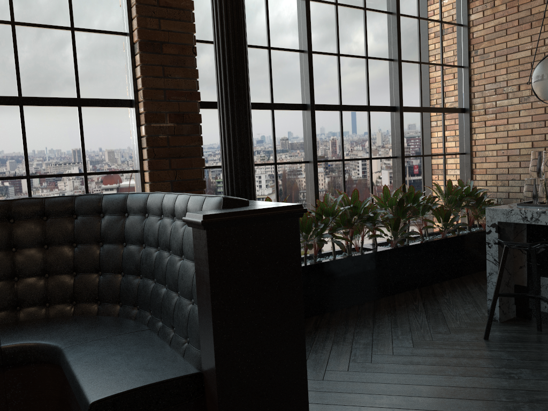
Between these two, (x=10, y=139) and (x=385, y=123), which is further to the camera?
(x=385, y=123)

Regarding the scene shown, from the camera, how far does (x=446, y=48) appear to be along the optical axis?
5.74 metres

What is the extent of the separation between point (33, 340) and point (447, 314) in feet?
10.2

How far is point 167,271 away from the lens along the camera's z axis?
7.84ft

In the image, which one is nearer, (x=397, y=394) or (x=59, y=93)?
(x=397, y=394)

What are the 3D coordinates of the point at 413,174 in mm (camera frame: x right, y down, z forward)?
(1623, -358, 5525)

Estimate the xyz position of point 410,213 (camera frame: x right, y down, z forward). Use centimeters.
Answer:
(141, 8, 490)

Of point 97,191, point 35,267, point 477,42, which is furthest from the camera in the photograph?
point 477,42

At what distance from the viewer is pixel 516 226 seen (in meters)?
3.73

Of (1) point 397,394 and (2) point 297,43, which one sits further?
(2) point 297,43

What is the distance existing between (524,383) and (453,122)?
384 centimetres

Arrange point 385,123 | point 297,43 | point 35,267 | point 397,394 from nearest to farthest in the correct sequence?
1. point 397,394
2. point 35,267
3. point 297,43
4. point 385,123

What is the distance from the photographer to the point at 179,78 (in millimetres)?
3772

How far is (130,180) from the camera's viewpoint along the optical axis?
3.79 m

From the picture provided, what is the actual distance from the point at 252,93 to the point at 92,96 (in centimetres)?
141

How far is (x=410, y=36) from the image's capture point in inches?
213

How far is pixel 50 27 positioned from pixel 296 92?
7.17 feet

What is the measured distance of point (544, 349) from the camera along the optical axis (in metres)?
3.16

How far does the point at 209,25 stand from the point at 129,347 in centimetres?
290

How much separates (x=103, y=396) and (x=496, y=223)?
121 inches

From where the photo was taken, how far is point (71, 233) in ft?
9.46

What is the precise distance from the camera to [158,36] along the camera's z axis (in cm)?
365

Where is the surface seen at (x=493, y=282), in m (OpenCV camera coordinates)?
(1.72, 0.61, 3.72)
